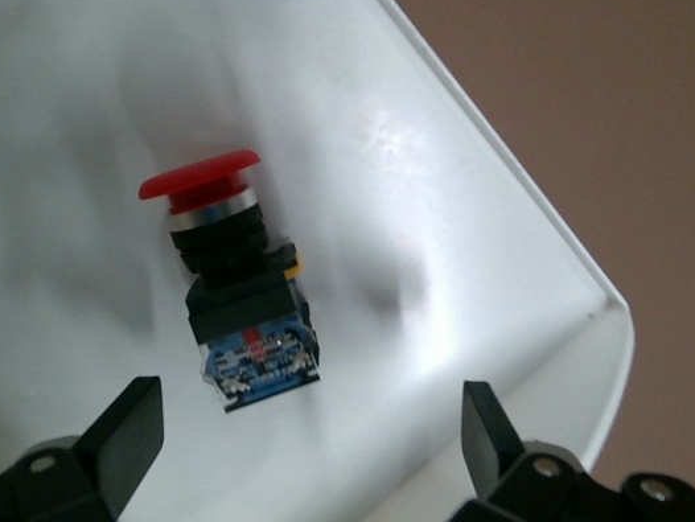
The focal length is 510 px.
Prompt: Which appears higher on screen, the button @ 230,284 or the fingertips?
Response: the button @ 230,284

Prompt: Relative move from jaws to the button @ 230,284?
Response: 0.027 metres left, 0.036 metres up, 0.001 metres forward

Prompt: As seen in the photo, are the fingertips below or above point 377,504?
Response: above

